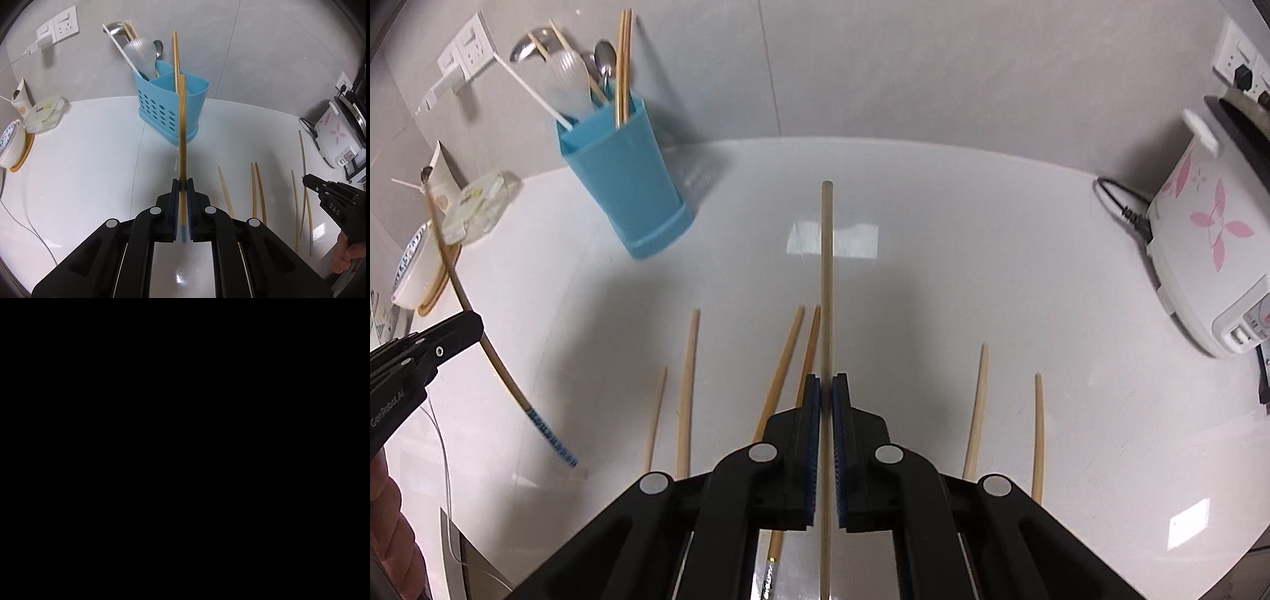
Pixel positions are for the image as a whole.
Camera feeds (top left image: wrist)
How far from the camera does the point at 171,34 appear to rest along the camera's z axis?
0.24 m

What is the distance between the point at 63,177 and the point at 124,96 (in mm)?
297

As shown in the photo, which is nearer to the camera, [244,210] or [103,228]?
[103,228]

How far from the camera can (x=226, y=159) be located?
0.30 metres

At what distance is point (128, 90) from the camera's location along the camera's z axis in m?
0.38

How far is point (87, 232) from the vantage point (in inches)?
7.52

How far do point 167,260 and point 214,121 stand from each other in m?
0.34

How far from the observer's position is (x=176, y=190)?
0.10 meters

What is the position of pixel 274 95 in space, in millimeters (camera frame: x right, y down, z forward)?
(316, -189, 379)

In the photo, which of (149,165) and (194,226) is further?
(149,165)

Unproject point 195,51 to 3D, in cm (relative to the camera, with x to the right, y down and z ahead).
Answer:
(3.5, -24.4, 28.4)

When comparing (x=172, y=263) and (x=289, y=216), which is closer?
(x=172, y=263)

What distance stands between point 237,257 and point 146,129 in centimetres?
32.3

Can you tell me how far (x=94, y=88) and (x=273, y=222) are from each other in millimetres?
605

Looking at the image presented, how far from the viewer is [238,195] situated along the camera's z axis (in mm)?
261

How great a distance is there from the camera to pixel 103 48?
0.25m

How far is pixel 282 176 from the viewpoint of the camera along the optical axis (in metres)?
0.29
